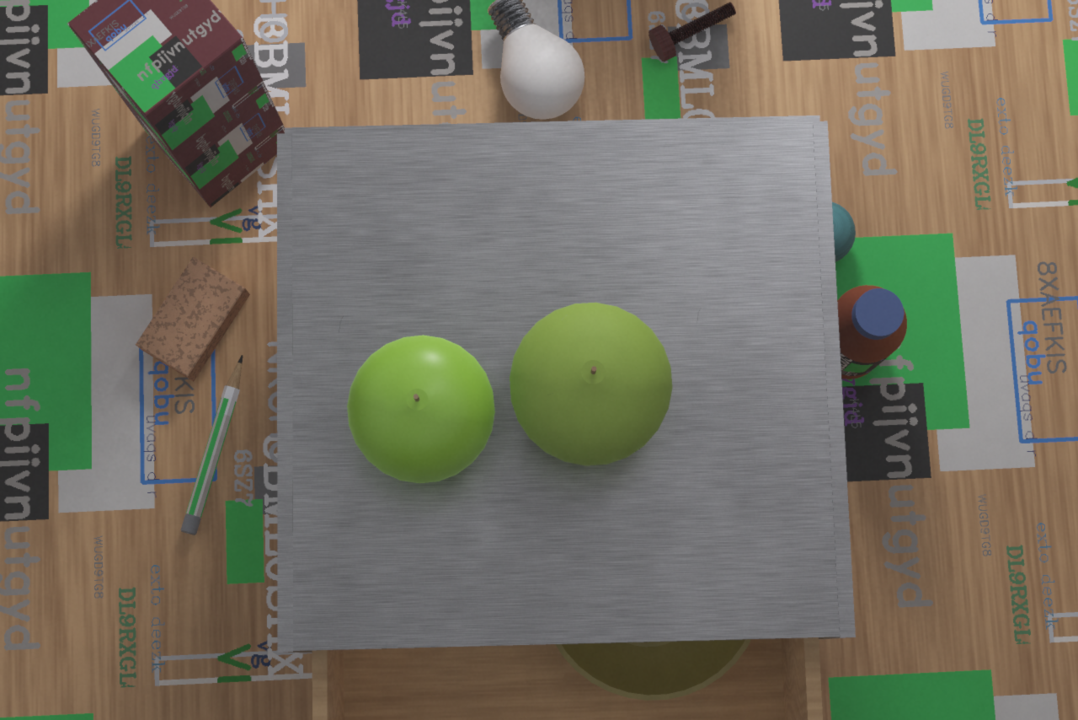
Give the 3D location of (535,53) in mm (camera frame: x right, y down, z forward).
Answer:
(-3, -204, 1180)

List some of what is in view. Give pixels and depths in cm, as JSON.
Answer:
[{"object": "bottle", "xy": [868, 329], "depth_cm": 109.3}, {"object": "bolt", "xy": [679, 34], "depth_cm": 122.5}]

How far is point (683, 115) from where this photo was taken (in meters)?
1.232

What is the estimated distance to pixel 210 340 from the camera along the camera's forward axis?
46.47 inches

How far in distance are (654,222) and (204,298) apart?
365mm

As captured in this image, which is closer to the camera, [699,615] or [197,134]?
[699,615]

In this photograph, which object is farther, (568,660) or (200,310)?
(200,310)

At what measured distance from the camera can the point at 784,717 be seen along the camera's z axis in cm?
103.4

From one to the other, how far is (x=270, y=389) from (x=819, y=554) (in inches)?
16.96

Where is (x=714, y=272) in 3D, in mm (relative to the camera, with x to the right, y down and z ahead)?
(95, -47, 957)

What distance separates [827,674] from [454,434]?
0.409m

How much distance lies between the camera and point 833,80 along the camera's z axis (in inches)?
48.69

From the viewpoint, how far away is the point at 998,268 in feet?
3.986

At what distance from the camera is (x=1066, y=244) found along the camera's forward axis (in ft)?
3.996

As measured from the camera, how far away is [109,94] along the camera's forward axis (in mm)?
1232

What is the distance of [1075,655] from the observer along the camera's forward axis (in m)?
1.172

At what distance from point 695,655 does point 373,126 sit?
35.3 centimetres

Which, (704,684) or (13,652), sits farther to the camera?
(13,652)
